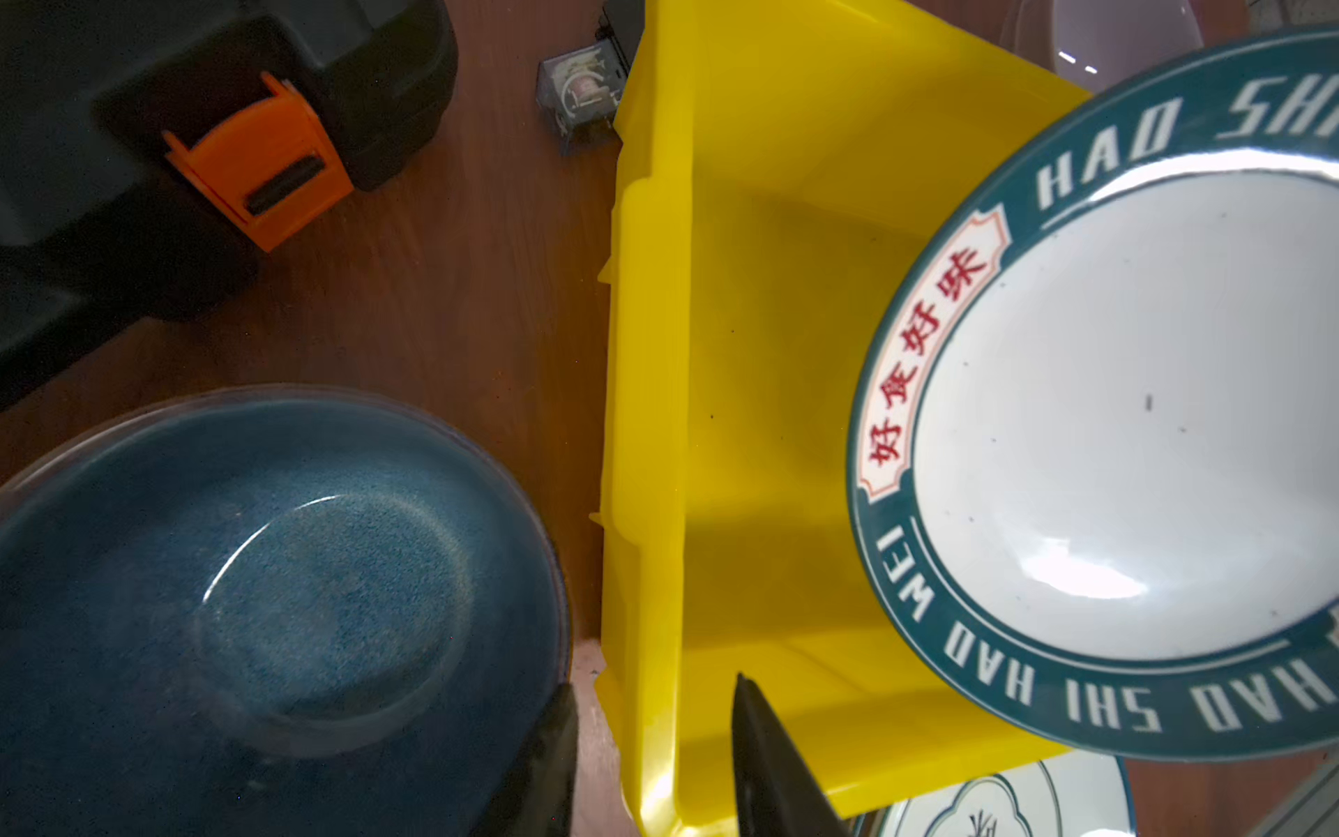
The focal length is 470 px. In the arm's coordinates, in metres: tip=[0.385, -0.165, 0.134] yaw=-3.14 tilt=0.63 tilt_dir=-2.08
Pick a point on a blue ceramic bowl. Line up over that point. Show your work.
Blue ceramic bowl: pixel (286, 643)
Spot straight below the gripper: (614, 655)
Error right in the image ≈ -0.097 m
Error up in the image ≈ -0.011 m, after correcting for the viewing angle (in raw pixels, the point is above the landing spot)
Image right, in the arm's axes = (cos(yaw), sin(yaw)) = (cos(-3.14), sin(-3.14)) = (-1.000, -0.002)
Image up, in the arm's axes = (-sin(yaw), cos(yaw)) = (0.002, -1.000)
Move = error right × image right + error up × image up = -0.097 × (-1.000, -0.002) + (-0.011) × (0.002, -1.000) = (0.097, 0.011) m
New position = tip + move = (0.385, -0.165) + (0.097, 0.011) = (0.482, -0.154) m
Distance to move = √(0.097² + 0.011²) = 0.098 m
Lined up before moving (within 0.02 m)? 0.098 ≥ 0.02, so no
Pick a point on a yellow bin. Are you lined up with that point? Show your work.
Yellow bin: pixel (816, 123)
Spot straight below the gripper: (614, 655)
Error right in the image ≈ 0.095 m
Error up in the image ≈ 0.183 m
Image right, in the arm's axes = (cos(yaw), sin(yaw)) = (cos(-3.14), sin(-3.14)) = (-1.000, -0.002)
Image up, in the arm's axes = (-sin(yaw), cos(yaw)) = (0.002, -1.000)
Move = error right × image right + error up × image up = 0.095 × (-1.000, -0.002) + 0.183 × (0.002, -1.000) = (-0.095, -0.183) m
New position = tip + move = (0.385, -0.165) + (-0.095, -0.183) = (0.290, -0.348) m
Distance to move = √((-0.095)² + (-0.183)²) = 0.206 m
Lined up (within 0.02 m)? 0.206 ≥ 0.02, so no
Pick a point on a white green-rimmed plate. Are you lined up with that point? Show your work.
White green-rimmed plate: pixel (1095, 448)
Spot straight below the gripper: (614, 655)
Error right in the image ≈ 0.159 m
Error up in the image ≈ 0.053 m
Image right, in the arm's axes = (cos(yaw), sin(yaw)) = (cos(-3.14), sin(-3.14)) = (-1.000, -0.002)
Image up, in the arm's axes = (-sin(yaw), cos(yaw)) = (0.002, -1.000)
Move = error right × image right + error up × image up = 0.159 × (-1.000, -0.002) + 0.053 × (0.002, -1.000) = (-0.159, -0.053) m
New position = tip + move = (0.385, -0.165) + (-0.159, -0.053) = (0.226, -0.218) m
Distance to move = √((-0.159)² + (-0.053)²) = 0.168 m
Lined up (within 0.02 m)? 0.168 ≥ 0.02, so no
